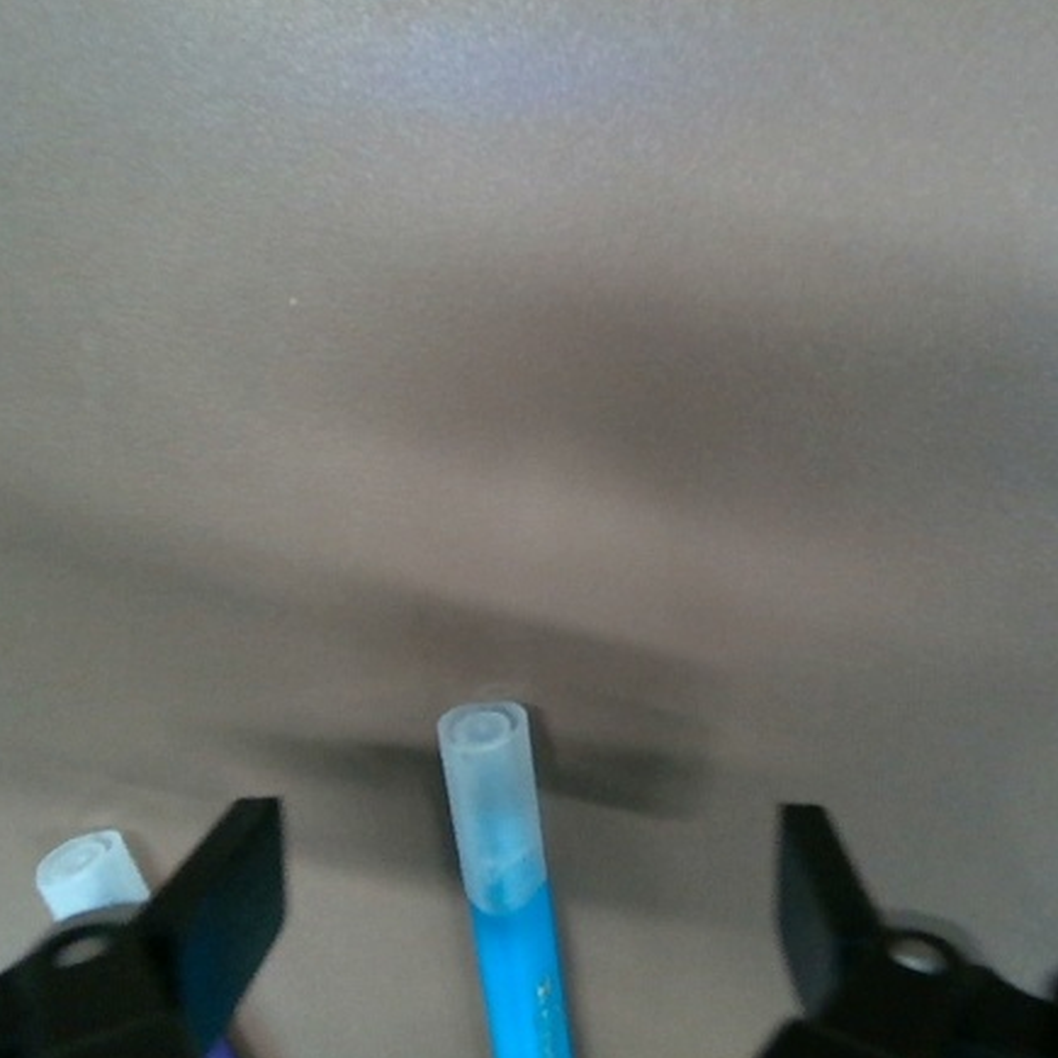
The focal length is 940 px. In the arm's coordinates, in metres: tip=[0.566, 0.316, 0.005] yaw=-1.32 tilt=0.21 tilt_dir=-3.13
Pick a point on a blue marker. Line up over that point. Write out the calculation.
Blue marker: at (507, 893)
Going straight down, the gripper lands at: (541, 825)
Offset right in the picture ≈ -0.006 m
Offset up in the picture ≈ -0.013 m
Picture right, in the arm's axes = (cos(yaw), sin(yaw)) = (cos(-1.32), sin(-1.32)) = (0.248, -0.969)
Picture up, in the arm's axes = (-sin(yaw), cos(yaw)) = (0.969, 0.248)
Move = offset right · picture right + offset up · picture up = -0.006 · (0.248, -0.969) + (-0.013) · (0.969, 0.248) = (-0.014, 0.003) m
Goal = tip + move = (0.566, 0.316) + (-0.014, 0.003) = (0.552, 0.319) m
Distance to move = √((-0.014)² + 0.003²) = 0.014 m
Lined up before moving (within 0.02 m)? 0.014 < 0.02, so yes
